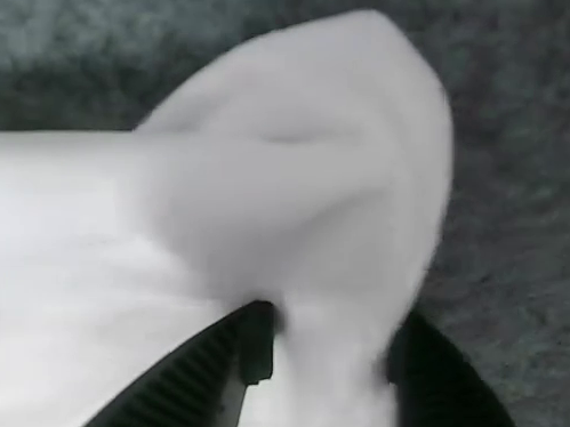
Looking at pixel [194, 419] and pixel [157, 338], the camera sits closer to pixel [194, 419].
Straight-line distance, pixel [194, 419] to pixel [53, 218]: 6.6 cm.
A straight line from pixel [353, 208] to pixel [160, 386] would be 6.1 cm long.
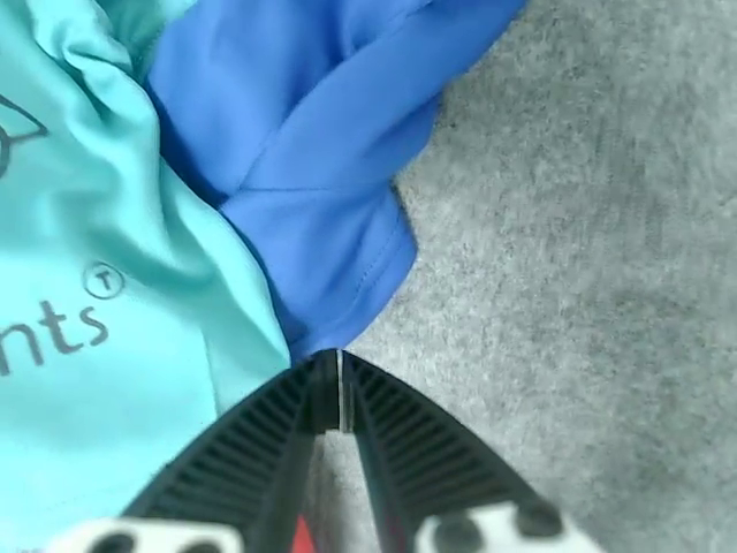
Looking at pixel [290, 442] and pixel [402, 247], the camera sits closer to pixel [290, 442].
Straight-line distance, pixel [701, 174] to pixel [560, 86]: 6.6 cm.
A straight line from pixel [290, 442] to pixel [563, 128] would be 16.6 cm long.
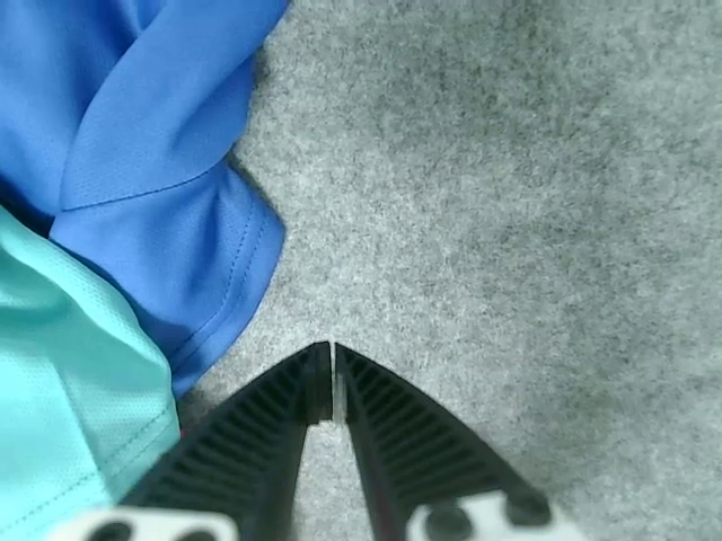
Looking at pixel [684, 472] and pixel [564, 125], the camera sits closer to pixel [564, 125].
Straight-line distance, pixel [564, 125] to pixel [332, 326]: 12.1 cm.
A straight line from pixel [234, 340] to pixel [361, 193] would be 8.1 cm long.
